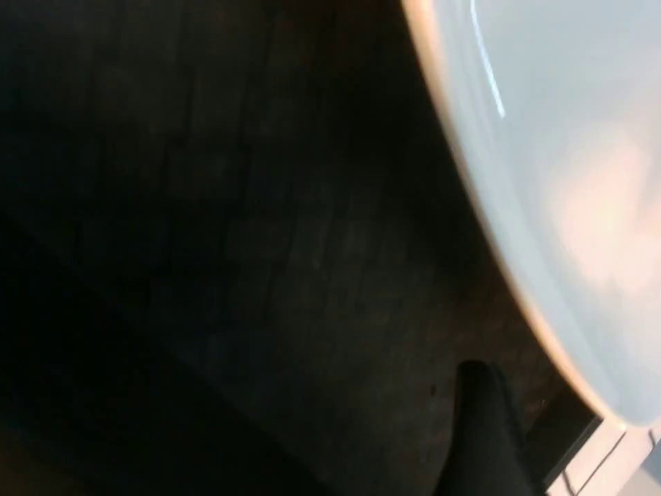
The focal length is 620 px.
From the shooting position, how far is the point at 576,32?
0.126 metres

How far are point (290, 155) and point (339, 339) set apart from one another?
4.0 cm

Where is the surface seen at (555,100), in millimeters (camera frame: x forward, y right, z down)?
(131, 48, -32)

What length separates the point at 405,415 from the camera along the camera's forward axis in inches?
5.67

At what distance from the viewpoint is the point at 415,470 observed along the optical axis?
0.155 metres

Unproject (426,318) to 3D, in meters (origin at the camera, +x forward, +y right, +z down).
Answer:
(0.134, 0.021, 0.015)

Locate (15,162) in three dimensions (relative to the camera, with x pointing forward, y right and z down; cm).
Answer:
(7.6, -3.7, -1.0)

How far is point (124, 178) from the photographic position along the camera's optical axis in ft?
0.275

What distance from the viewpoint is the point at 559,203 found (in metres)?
0.145

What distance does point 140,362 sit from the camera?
3.71 inches

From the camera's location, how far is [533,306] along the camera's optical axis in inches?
5.44

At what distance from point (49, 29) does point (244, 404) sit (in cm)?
6.7

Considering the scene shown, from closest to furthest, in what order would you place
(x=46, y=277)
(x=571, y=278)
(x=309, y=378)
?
(x=46, y=277)
(x=309, y=378)
(x=571, y=278)

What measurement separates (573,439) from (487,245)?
0.079m

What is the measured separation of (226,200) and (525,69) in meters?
0.068

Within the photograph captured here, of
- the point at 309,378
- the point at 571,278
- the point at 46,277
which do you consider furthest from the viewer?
the point at 571,278

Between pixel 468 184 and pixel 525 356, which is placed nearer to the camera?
pixel 468 184

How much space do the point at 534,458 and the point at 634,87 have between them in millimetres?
104

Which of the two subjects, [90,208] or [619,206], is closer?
[90,208]

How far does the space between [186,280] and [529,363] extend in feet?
0.361

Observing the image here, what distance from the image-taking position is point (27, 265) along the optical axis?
0.265 feet

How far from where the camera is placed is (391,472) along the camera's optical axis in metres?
0.150
